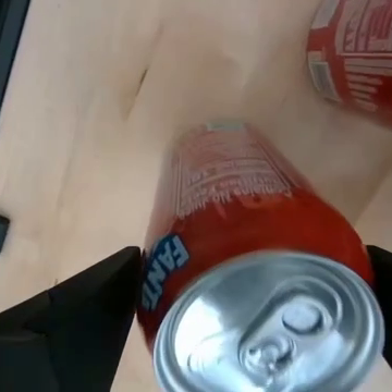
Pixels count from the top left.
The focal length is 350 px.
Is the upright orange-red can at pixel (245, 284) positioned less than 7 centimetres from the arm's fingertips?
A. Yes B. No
A
